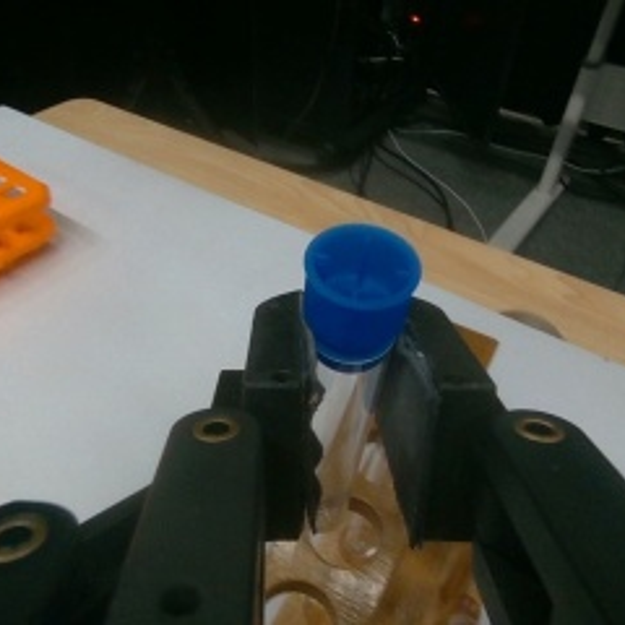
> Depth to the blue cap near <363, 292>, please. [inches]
2.9 in
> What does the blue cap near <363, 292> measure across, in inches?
0.5 in
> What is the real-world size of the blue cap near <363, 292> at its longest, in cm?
1.9 cm
